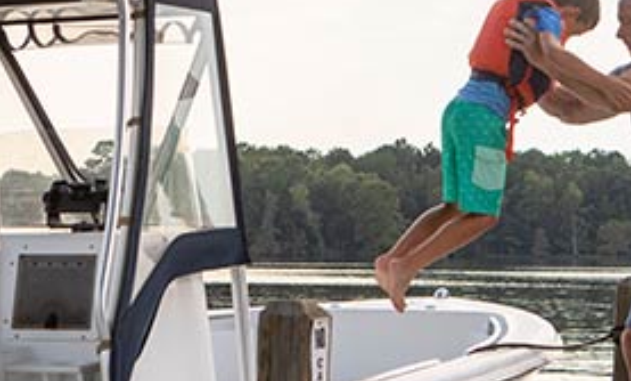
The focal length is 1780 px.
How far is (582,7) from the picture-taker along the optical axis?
20.1ft

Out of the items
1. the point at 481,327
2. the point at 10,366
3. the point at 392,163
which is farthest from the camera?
the point at 392,163

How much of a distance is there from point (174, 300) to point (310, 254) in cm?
1208

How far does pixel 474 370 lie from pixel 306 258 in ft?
32.6

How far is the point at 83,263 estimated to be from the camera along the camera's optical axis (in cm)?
597

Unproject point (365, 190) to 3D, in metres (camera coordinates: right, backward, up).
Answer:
(0.64, -22.85, 0.00)

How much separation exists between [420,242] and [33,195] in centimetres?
150

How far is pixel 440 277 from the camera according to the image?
49182 mm

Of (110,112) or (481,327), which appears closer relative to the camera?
(110,112)

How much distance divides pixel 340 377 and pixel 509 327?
0.99 m

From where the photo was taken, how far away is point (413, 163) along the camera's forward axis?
1000 inches

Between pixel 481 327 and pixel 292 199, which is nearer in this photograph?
pixel 481 327

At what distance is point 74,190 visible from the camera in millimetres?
6451

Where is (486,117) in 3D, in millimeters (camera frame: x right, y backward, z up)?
(582, -6044, 248)

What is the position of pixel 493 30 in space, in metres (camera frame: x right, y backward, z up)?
(0.59, -5.93, 0.53)

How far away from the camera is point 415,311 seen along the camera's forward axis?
970 centimetres

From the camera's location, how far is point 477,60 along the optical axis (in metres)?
6.04

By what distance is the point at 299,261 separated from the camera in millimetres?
17484

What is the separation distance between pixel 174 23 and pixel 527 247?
97.3ft

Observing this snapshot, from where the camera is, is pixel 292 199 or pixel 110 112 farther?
pixel 292 199

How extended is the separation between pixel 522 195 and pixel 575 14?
29.8 m

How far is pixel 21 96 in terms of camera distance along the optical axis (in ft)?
22.3

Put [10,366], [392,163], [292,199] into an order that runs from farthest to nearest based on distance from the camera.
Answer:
[392,163]
[292,199]
[10,366]
